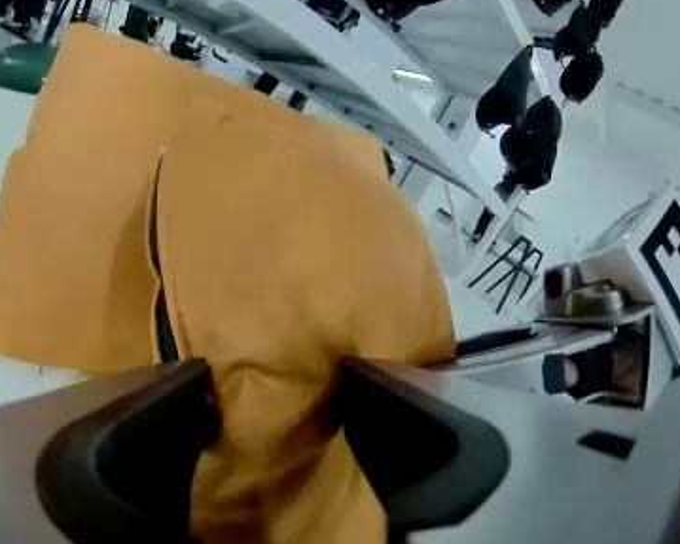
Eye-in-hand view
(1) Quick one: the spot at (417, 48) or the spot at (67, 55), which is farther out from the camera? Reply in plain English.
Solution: The spot at (417, 48) is farther.
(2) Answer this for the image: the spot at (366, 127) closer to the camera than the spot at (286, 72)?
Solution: no
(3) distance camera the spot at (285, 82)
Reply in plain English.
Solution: The depth is 88.2 centimeters.
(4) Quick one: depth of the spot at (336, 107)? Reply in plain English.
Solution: It's roughly 103.0 centimeters from the lens.
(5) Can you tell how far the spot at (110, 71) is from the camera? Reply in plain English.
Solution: Approximately 17.2 centimeters.
